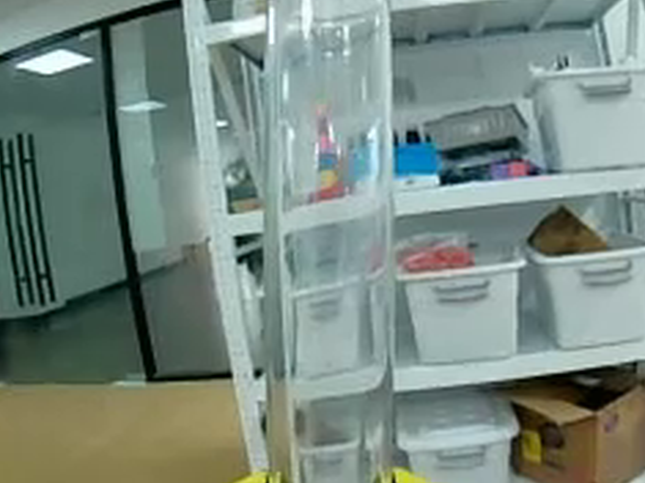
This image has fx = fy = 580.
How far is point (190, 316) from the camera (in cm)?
337.8
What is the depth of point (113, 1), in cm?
316.4
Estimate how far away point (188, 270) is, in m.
3.338
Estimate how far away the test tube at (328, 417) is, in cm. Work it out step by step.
Actual size: about 2.0 cm
Edge pixels: (267, 417), (391, 417)
Apparent size = 391 - 267 = 124 px
Distance from the camera = focal length * actual size / apparent size = 580 * 2.0 / 124 = 9.4 cm
